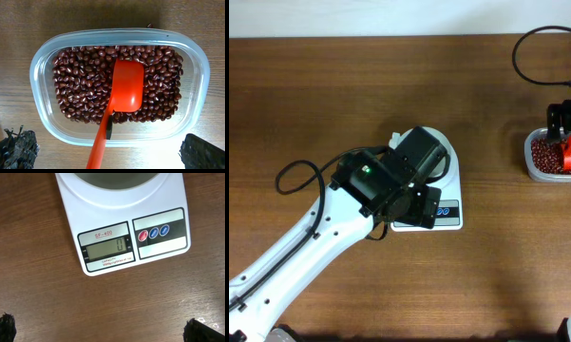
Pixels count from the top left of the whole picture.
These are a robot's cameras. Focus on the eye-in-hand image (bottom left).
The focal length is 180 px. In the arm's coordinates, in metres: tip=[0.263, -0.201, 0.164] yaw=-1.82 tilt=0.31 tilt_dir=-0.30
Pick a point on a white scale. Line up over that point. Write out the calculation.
White scale: pixel (132, 234)
Spot straight below the gripper: (100, 271)
Offset right in the picture ≈ 0.042 m
Offset up in the picture ≈ 0.051 m
Picture right, in the arm's axes = (cos(yaw), sin(yaw)) = (cos(-1.82), sin(-1.82)) = (-0.247, -0.969)
Picture up, in the arm's axes = (-sin(yaw), cos(yaw)) = (0.969, -0.247)
Move = offset right · picture right + offset up · picture up = 0.042 · (-0.247, -0.969) + 0.051 · (0.969, -0.247) = (0.039, -0.053) m
Target = tip + move = (0.263, -0.201) + (0.039, -0.053) = (0.302, -0.254) m
Length of the move = √(0.039² + (-0.053)²) = 0.066 m
Lined up before the move (within 0.02 m)? 0.066 ≥ 0.02, so no
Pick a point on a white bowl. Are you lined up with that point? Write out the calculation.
White bowl: pixel (114, 173)
Spot straight below the gripper: (100, 271)
Offset right in the picture ≈ 0.015 m
Offset up in the picture ≈ 0.118 m
Picture right, in the arm's axes = (cos(yaw), sin(yaw)) = (cos(-1.82), sin(-1.82)) = (-0.247, -0.969)
Picture up, in the arm's axes = (-sin(yaw), cos(yaw)) = (0.969, -0.247)
Move = offset right · picture right + offset up · picture up = 0.015 · (-0.247, -0.969) + 0.118 · (0.969, -0.247) = (0.111, -0.044) m
Target = tip + move = (0.263, -0.201) + (0.111, -0.044) = (0.374, -0.245) m
Length of the move = √(0.111² + (-0.044)²) = 0.119 m
Lined up (within 0.02 m)? 0.119 ≥ 0.02, so no
